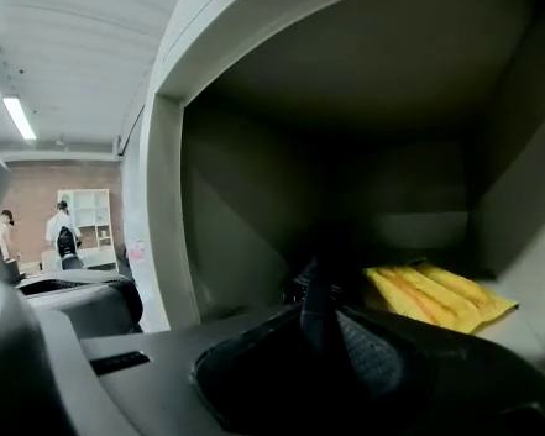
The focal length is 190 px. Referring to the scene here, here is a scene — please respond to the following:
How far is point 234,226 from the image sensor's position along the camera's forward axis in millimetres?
219

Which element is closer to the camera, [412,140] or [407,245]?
[412,140]

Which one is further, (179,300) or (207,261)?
(207,261)

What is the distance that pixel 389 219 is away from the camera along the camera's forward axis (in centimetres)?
37.3

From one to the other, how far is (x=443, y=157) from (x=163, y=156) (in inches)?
18.20

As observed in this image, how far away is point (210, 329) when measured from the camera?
74mm

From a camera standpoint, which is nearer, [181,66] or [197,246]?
[181,66]

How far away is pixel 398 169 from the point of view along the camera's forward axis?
0.343 m

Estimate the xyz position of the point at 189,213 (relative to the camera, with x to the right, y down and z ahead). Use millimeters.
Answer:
(-80, -4, 180)

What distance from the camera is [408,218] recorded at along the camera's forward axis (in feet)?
1.134

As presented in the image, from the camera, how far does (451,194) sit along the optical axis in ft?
0.900

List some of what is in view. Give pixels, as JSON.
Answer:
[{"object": "slim black umbrella", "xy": [315, 273]}]

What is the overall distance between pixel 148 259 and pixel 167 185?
0.057 metres

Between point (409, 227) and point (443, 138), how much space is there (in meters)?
0.214

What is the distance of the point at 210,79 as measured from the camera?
0.108m

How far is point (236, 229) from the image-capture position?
22.1cm

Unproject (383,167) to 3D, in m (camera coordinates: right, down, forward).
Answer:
(0.248, -0.117, 0.364)

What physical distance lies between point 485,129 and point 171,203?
0.423 m
